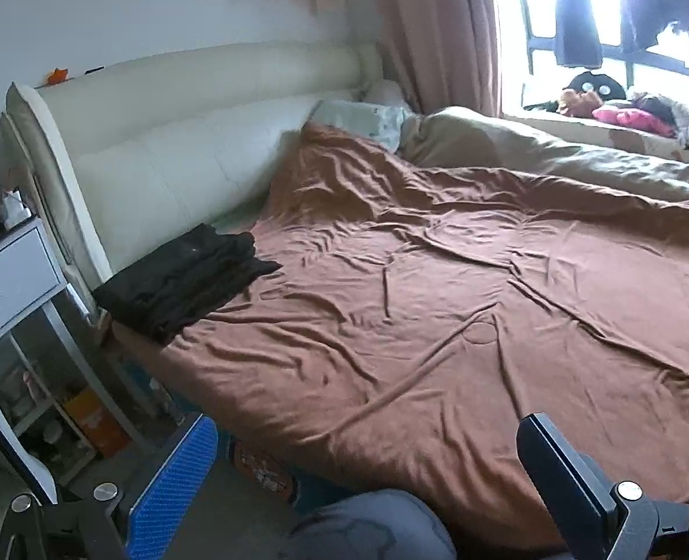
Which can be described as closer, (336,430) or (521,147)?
(336,430)

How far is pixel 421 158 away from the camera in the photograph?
4.079 ft

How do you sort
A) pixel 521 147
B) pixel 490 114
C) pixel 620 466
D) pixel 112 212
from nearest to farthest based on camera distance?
1. pixel 620 466
2. pixel 112 212
3. pixel 521 147
4. pixel 490 114

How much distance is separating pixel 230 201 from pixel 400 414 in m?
0.87

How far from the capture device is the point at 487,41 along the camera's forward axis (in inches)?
51.37

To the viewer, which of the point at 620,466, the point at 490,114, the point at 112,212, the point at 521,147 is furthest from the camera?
the point at 490,114

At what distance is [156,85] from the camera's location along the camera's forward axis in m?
0.86

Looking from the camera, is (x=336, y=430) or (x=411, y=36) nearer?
(x=336, y=430)

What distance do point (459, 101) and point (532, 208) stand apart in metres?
0.94

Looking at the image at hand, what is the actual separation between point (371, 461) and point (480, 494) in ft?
0.43

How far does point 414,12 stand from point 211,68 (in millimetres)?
1093

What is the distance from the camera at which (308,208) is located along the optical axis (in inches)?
41.34

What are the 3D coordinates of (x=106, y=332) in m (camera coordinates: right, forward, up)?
(-0.597, 0.748, -0.116)

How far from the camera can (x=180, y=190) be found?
0.93 meters

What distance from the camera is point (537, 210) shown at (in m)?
0.90

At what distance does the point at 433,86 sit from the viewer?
1.59 meters

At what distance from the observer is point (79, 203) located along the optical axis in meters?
0.69

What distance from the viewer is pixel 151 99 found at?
85.4 centimetres

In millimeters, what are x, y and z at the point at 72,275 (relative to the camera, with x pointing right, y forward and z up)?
(-640, 663, 27)

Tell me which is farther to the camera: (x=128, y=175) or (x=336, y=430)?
(x=128, y=175)

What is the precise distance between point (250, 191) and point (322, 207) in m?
0.27

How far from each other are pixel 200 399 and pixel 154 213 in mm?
575

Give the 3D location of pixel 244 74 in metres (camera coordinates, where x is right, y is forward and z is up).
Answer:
(-0.369, 1.110, 0.746)
